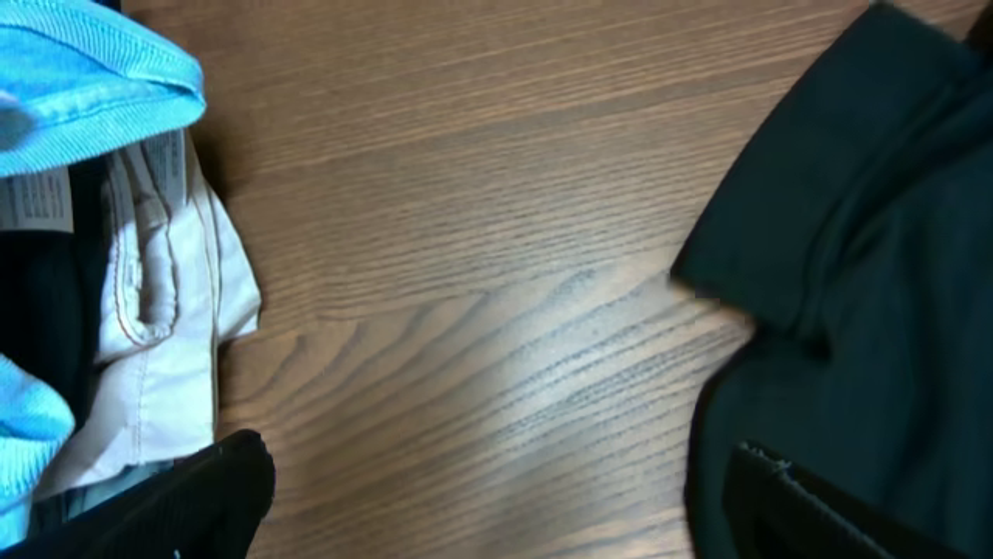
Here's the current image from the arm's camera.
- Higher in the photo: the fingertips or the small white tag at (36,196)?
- The small white tag at (36,196).
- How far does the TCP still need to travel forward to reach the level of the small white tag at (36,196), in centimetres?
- 9.7 cm.
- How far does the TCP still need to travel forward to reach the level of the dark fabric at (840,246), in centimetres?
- 16.9 cm.
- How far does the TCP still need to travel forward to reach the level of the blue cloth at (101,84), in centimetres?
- 11.7 cm.
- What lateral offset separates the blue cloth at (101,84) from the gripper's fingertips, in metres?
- 0.139 m left.
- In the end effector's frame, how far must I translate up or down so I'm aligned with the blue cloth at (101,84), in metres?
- 0.057 m up.
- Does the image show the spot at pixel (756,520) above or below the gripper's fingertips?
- Below.
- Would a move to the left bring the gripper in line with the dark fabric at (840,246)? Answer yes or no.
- No.
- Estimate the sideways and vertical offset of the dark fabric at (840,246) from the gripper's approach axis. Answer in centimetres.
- 17.6 cm right and 2.5 cm down.
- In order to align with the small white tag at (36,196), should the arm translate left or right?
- Left.
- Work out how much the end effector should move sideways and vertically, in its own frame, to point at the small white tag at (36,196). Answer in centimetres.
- 16.0 cm left and 2.2 cm up.
